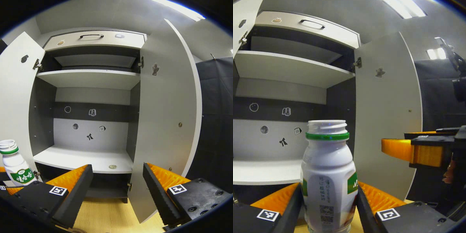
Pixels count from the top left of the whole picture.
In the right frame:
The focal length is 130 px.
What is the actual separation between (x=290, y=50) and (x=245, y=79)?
11.17 inches

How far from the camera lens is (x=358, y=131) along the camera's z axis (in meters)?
0.482

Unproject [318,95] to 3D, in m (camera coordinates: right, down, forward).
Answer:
(-0.174, -0.136, 0.685)

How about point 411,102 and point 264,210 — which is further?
point 411,102

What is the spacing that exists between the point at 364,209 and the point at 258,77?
66.0 cm

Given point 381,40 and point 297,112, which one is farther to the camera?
point 297,112

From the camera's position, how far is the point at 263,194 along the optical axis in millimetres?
362

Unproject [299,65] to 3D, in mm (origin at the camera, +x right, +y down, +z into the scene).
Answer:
(-179, -225, 407)

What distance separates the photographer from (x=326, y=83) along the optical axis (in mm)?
631

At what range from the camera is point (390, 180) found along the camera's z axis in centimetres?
34.0

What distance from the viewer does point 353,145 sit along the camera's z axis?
0.494 m

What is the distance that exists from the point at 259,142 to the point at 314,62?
18.67 inches

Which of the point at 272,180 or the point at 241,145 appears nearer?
the point at 272,180

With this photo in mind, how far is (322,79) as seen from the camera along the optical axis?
0.577 metres

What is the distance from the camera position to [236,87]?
388 mm

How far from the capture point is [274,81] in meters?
0.526

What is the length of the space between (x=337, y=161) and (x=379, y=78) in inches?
15.73
